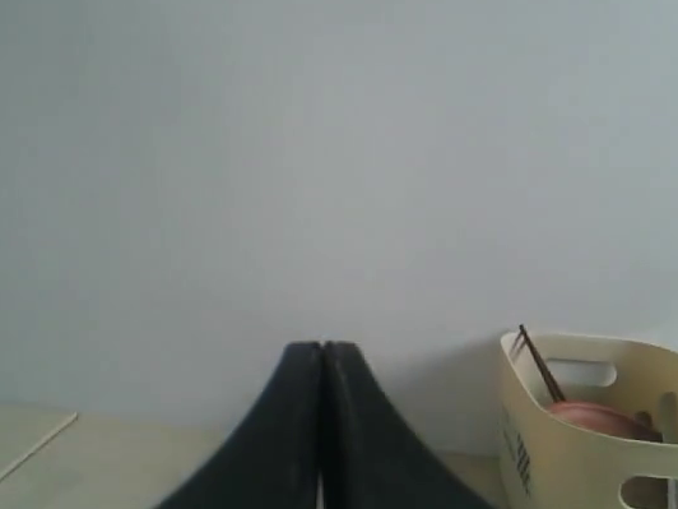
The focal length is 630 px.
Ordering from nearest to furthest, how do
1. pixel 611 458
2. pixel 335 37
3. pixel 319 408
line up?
pixel 319 408 < pixel 611 458 < pixel 335 37

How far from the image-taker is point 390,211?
2.029 feet

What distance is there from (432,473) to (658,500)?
1.557ft

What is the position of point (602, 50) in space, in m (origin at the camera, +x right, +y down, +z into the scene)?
(0.234, -0.181, 0.560)

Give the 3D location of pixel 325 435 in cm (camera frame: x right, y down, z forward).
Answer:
(-0.2, 2.8, 9.9)

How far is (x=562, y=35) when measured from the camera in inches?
22.02

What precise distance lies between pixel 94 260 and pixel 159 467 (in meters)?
0.221

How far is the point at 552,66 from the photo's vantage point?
0.568m

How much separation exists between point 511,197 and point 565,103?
96mm

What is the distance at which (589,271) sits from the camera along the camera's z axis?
61.6 cm

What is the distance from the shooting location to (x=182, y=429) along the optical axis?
2.277ft

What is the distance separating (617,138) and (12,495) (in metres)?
0.626

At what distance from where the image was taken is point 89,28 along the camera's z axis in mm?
598

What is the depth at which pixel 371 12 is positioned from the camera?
0.568 m

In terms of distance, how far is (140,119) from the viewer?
2.026 feet

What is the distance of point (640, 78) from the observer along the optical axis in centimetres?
56.4

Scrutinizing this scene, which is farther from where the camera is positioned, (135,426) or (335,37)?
(135,426)

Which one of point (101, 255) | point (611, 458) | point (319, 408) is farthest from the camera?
point (101, 255)

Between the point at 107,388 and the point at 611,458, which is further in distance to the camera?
the point at 107,388

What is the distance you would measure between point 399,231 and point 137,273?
28.1 cm

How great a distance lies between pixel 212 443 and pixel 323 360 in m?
0.601

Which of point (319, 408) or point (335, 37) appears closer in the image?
point (319, 408)

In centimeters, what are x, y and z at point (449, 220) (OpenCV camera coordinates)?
(10.8, -3.4, 61.5)
